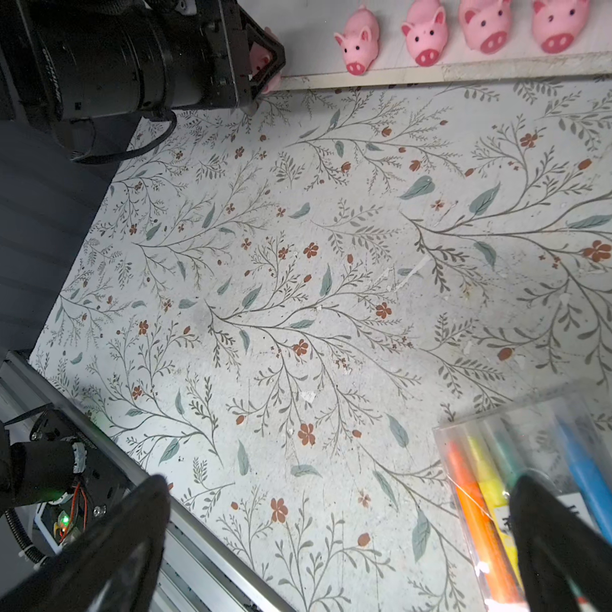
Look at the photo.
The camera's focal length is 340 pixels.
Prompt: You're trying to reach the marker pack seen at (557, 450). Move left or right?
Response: right

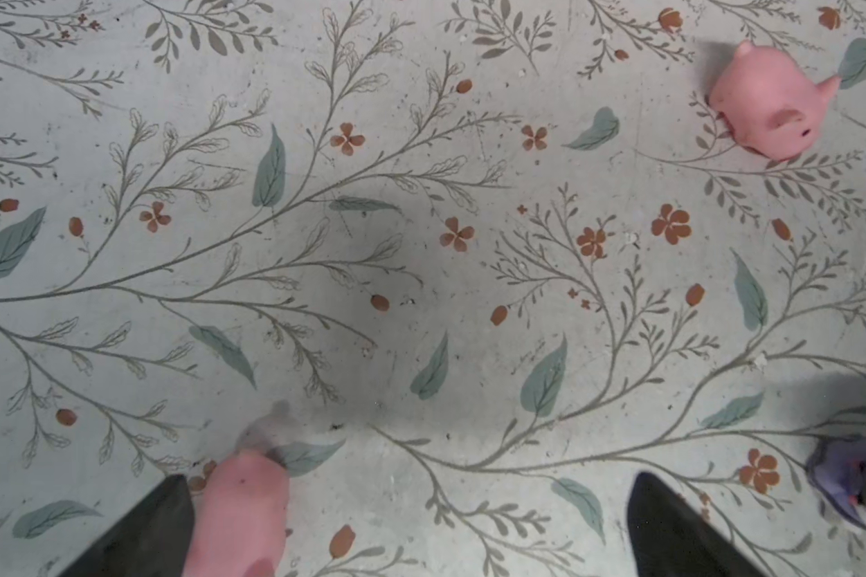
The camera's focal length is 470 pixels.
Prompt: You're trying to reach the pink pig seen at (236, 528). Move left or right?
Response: left

